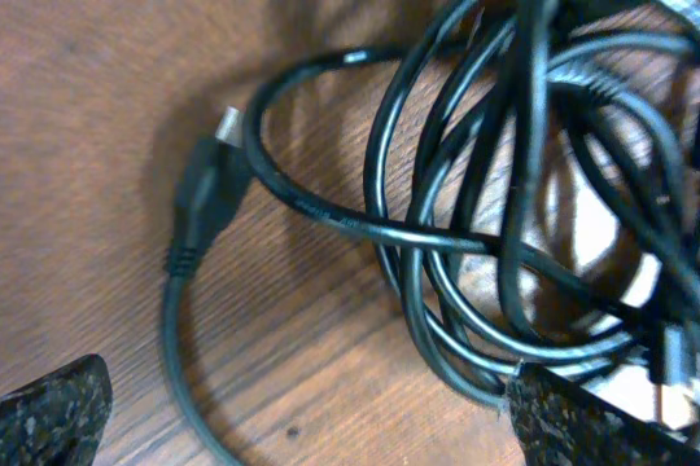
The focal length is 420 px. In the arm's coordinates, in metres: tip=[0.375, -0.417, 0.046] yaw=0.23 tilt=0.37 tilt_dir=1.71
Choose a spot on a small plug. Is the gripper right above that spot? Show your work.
Small plug: pixel (210, 192)
Going straight down, the gripper lands at: (312, 322)
Offset right in the image ≈ -0.030 m
Offset up in the image ≈ 0.043 m
Image right, in the arm's axes = (cos(yaw), sin(yaw)) = (cos(0.23), sin(0.23)) = (0.974, 0.228)
Image up, in the arm's axes = (-sin(yaw), cos(yaw)) = (-0.228, 0.974)
Move = offset right × image right + offset up × image up = -0.030 × (0.974, 0.228) + 0.043 × (-0.228, 0.974) = (-0.039, 0.035) m
New position = tip + move = (0.375, -0.417) + (-0.039, 0.035) = (0.336, -0.382) m
Length of the move = √((-0.039)² + 0.035²) = 0.052 m
Lined up (within 0.02 m)? 0.052 ≥ 0.02, so no
